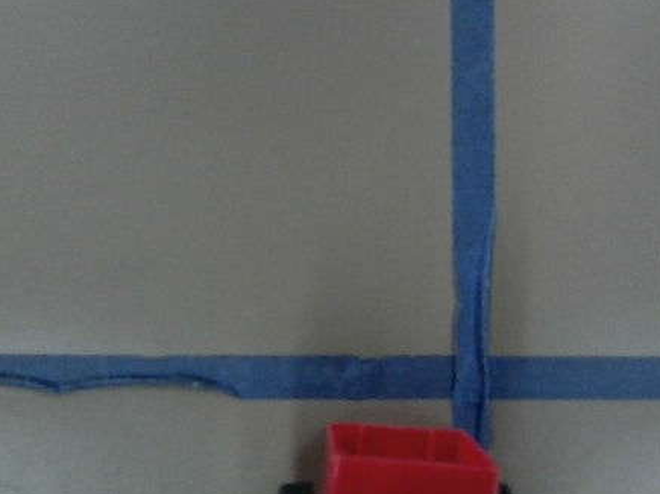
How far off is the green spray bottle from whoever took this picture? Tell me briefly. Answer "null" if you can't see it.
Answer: null
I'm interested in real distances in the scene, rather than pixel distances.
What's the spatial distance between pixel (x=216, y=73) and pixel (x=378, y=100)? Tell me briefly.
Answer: 3.7 centimetres
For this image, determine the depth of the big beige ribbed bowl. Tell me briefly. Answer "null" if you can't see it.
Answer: null
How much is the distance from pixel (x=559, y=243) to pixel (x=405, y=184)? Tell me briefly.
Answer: My estimate is 3.8 centimetres.
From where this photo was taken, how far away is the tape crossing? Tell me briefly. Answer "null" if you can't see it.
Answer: It's 16.1 centimetres away.
